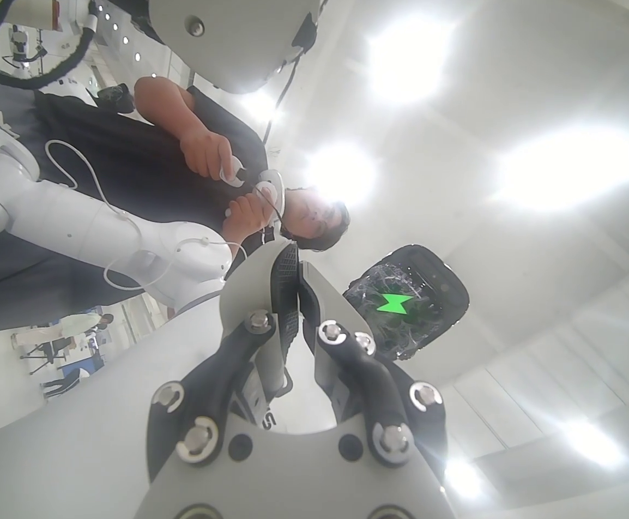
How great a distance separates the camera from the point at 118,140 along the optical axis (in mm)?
621

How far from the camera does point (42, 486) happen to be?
16.9cm

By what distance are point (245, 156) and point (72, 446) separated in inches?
28.52

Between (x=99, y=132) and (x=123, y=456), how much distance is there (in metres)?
0.758

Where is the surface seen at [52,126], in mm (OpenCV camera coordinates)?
(-644, -328, 570)

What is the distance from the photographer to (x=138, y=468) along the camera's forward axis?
196mm

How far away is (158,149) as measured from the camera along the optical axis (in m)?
0.649

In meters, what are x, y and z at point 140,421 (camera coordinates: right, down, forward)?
(-0.160, 0.149, 0.220)

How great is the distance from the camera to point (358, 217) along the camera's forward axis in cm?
410.2

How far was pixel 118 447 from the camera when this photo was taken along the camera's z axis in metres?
0.203

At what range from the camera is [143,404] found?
0.756 feet

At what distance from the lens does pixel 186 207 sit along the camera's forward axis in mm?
672

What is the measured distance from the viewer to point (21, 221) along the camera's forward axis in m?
0.311

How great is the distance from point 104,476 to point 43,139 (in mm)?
751

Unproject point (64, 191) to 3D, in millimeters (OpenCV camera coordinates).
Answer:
(-367, -101, 349)
